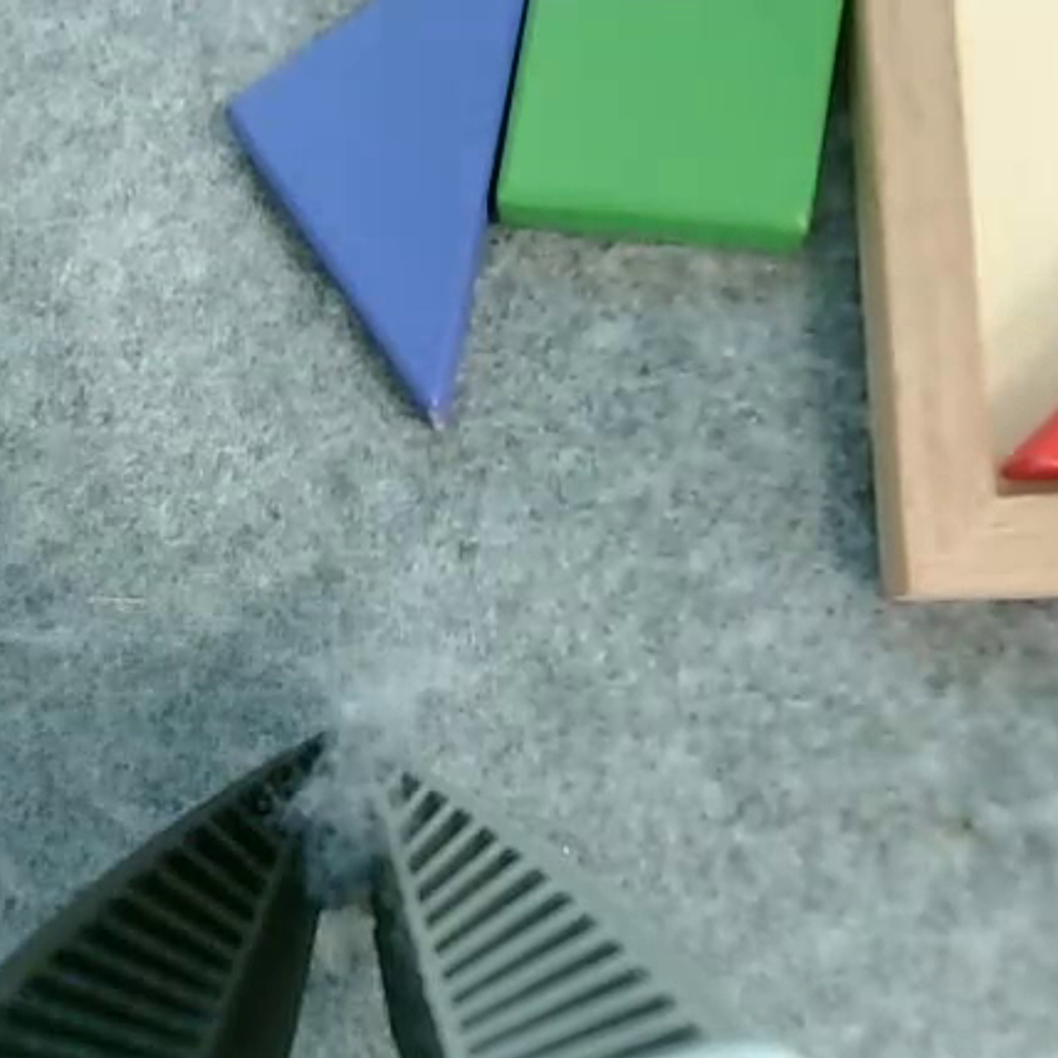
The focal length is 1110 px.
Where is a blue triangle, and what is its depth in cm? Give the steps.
Location: (372, 134)
Opposite edges: (264, 175), (488, 213)
Size in pixels = √((488 − 264)² + (213 − 175)²) = 227 px
True size ≈ 2.8 cm
Distance = focal length × true size ÷ size in pixels = 1110 × 2.8 ÷ 227 = 13.7 cm
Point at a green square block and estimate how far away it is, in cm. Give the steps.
Location: (668, 117)
Opposite edges: (513, 98), (823, 127)
Size in pixels = √((823 − 513)² + (127 − 98)²) = 311 px
True size ≈ 3.5 cm
Distance = focal length × true size ÷ size in pixels = 1110 × 3.5 ÷ 311 = 12.5 cm
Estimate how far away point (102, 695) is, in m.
0.142
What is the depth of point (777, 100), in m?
0.126
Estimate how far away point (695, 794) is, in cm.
12.7
